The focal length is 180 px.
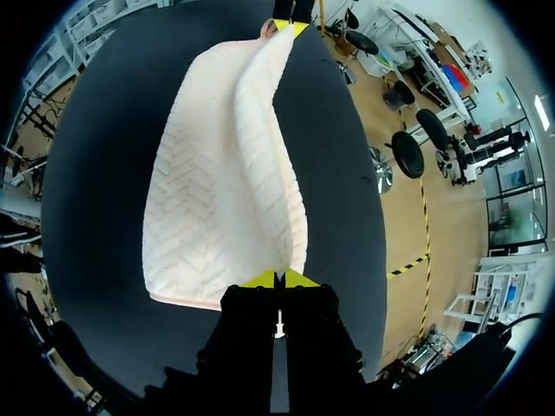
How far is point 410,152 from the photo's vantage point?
0.872m

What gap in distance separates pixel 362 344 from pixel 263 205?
12.24 inches

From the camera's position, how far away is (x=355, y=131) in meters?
0.288

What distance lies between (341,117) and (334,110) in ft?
0.058

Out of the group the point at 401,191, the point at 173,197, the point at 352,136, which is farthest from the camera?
the point at 401,191

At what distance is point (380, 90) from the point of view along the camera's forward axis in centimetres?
139.8

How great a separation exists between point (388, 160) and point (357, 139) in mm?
1092

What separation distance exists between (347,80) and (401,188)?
1.063 m

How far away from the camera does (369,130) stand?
1.250 meters

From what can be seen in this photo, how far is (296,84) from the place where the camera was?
27.5 centimetres

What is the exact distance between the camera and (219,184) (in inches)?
6.70

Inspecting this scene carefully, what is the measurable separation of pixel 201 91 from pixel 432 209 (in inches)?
77.22

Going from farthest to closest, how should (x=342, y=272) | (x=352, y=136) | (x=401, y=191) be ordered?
(x=401, y=191)
(x=352, y=136)
(x=342, y=272)

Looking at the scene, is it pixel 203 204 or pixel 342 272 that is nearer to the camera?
pixel 203 204

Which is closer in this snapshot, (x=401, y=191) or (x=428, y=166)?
(x=401, y=191)

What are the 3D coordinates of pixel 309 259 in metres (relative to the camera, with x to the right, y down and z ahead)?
(0.037, 0.072, 0.235)

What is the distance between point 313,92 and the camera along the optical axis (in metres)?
0.280

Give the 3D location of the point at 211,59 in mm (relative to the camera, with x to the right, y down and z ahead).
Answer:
(-107, -221, 195)

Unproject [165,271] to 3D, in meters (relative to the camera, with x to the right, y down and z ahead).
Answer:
(-0.114, 0.065, 0.145)

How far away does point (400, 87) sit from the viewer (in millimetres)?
1193

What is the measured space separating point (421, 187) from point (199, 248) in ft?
6.015

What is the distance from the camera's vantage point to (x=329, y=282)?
0.237 metres

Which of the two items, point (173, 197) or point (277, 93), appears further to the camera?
point (277, 93)
